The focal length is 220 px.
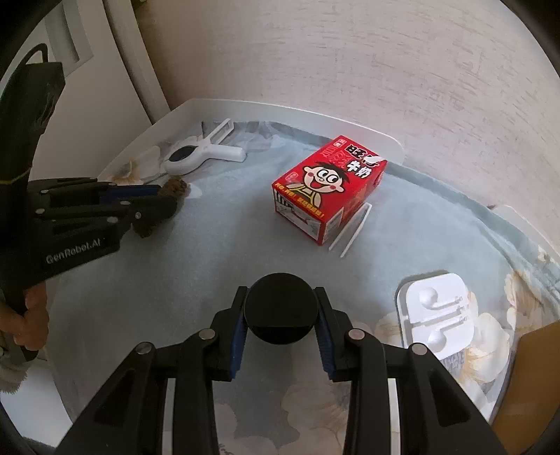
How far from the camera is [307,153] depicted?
19.7 centimetres

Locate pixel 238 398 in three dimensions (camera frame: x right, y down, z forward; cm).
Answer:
(-2.5, 9.7, 10.2)

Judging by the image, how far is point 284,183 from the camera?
5.55 inches

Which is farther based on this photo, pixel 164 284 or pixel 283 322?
pixel 164 284

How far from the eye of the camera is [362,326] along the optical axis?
11.8 centimetres

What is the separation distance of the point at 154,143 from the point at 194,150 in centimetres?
6.9

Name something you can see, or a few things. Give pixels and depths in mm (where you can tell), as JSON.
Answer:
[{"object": "hair tie", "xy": [174, 185]}, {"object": "black round cap", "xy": [280, 311], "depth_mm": 91}, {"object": "white earphone tray", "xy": [437, 308], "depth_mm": 105}, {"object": "red milk carton", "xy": [329, 189], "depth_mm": 135}]

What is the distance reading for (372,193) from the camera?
0.17 m

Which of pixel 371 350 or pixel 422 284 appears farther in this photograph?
pixel 422 284

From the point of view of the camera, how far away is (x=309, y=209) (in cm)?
12.8

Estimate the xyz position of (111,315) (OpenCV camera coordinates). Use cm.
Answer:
(-14.2, 6.5, 13.3)

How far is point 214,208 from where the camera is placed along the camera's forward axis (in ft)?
0.57

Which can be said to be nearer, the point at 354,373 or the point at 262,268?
the point at 354,373

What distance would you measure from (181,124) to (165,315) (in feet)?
0.76

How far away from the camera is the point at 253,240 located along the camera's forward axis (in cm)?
15.6

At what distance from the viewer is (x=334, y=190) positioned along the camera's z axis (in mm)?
134

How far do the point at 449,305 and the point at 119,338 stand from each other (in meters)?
0.24
